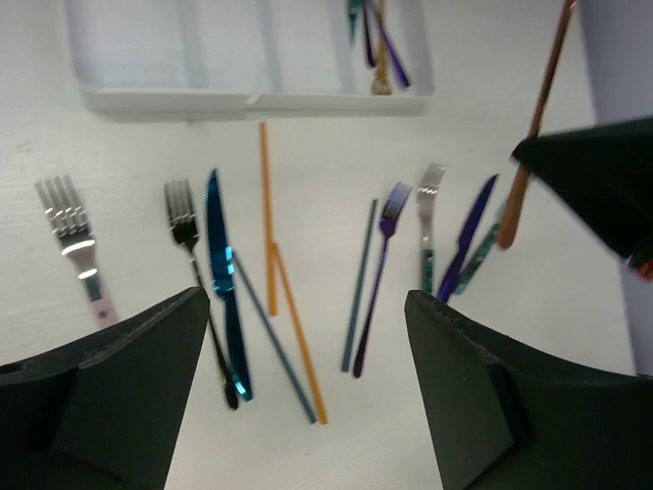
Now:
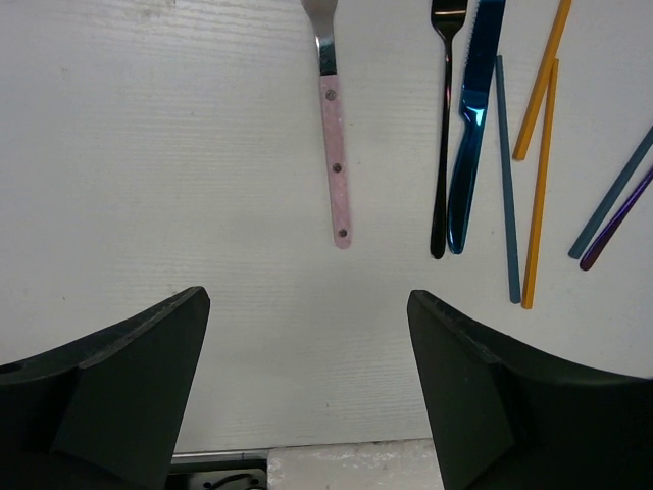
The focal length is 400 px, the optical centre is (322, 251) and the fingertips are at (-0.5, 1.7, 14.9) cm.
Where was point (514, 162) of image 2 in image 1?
[271, 318]
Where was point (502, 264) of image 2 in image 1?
[292, 396]
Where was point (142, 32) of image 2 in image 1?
out of view
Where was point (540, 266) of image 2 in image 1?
[322, 388]
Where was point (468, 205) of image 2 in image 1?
[247, 360]
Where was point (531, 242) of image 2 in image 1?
[307, 372]
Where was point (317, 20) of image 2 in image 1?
[79, 261]
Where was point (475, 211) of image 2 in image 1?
[254, 363]
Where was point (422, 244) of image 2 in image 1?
[220, 402]
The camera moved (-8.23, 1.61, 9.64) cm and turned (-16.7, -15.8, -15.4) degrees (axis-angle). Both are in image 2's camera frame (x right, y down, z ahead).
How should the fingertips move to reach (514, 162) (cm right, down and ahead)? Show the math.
Same point in image 1: (271, 318)
Lens distortion: small
Corrected for the turn = (271, 318) rotated by (16.7, 15.8, 15.4) degrees = (381, 200)
Parallax in x = 381 - 514 = -133 px
Pixels from centre = 381 - 322 = 59 px
Depth = (focal length · move right - pixels from centre · move ahead) / parallax = (400 · (-8.23) - 59 · 9.64) / (-133) = (-3292 - 568.76) / (-133) = -3860.76 / (-133) = 29.0 cm
Right of the camera ≈ 14.1 cm
Down from the camera ≈ -6.5 cm
From the fingertips = (right, down, depth) - fingertips = (14.1, -6.5, 29.0) - (-0.5, 1.7, 14.9) = (14.6, -8.2, 14.1) cm
Would the fingertips close on that exact spot? no
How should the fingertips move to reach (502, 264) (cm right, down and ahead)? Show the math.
Same point in image 1: (292, 396)
Lens distortion: small
Corrected for the turn = (292, 396) rotated by (16.7, 15.8, 15.4) degrees = (381, 277)
Parallax in x = 381 - 502 = -121 px
Pixels from centre = 381 - 322 = 59 px
Depth = (focal length · move right - pixels from centre · move ahead) / parallax = (400 · (-8.23) - 59 · 9.64) / (-121) = (-3292 - 568.76) / (-121) = -3860.76 / (-121) = 31.9 cm
Right of the camera ≈ 14.5 cm
Down from the camera ≈ 1.1 cm
From the fingertips = (right, down, depth) - fingertips = (14.5, 1.1, 31.9) - (-0.5, 1.7, 14.9) = (15.0, -0.6, 17.0) cm
Would the fingertips close on that exact spot? no
